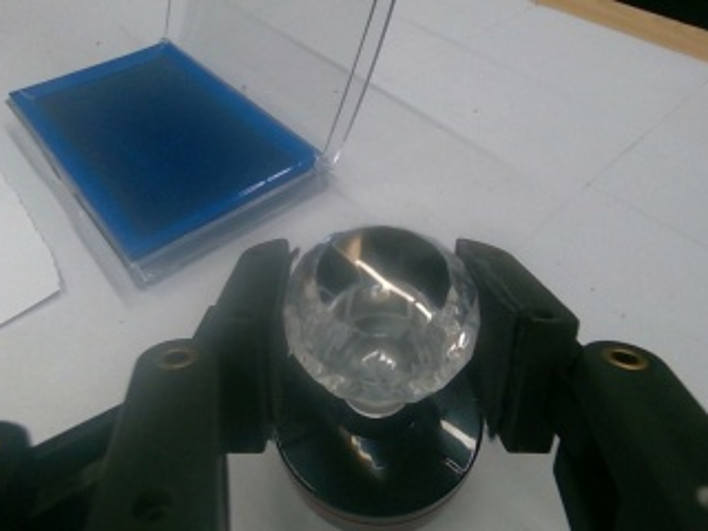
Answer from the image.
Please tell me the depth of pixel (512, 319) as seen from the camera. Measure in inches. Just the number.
3.1

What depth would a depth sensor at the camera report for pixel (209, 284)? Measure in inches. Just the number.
6.7

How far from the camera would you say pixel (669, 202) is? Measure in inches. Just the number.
8.3

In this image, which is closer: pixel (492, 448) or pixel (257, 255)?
pixel (257, 255)

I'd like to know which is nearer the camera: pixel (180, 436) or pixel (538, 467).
pixel (180, 436)

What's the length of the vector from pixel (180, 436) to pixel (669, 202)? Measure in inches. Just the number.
8.8

